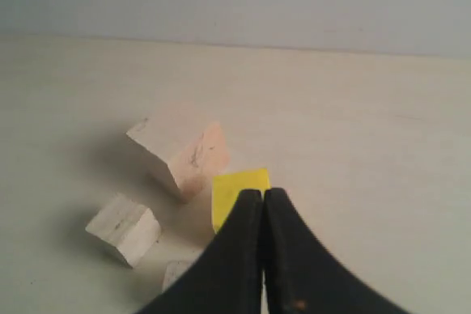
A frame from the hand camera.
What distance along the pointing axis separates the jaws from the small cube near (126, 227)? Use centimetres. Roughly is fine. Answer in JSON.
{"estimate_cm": 24}
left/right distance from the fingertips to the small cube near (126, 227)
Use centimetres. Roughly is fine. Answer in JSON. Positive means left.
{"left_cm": 13}
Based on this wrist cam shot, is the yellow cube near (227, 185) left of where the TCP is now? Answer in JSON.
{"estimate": true}
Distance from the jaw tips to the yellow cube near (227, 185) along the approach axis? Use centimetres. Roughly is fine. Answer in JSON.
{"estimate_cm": 26}
